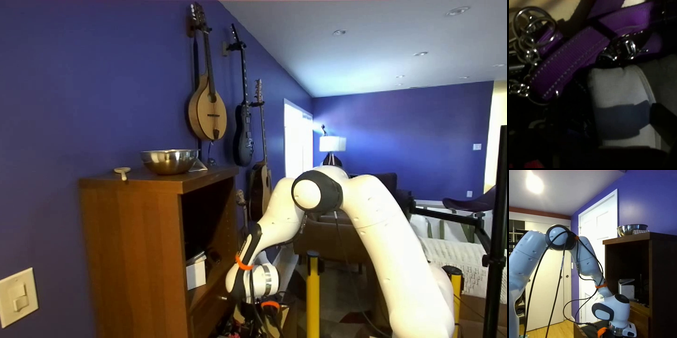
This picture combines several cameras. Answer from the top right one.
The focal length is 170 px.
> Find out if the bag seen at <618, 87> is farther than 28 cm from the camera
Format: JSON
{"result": false}
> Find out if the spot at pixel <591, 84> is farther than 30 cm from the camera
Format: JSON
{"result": false}
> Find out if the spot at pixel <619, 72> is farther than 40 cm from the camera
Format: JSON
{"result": false}
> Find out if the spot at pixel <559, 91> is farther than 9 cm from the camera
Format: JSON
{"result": true}
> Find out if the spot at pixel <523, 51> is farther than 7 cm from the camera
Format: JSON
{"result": true}
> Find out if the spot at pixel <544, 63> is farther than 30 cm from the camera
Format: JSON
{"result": false}
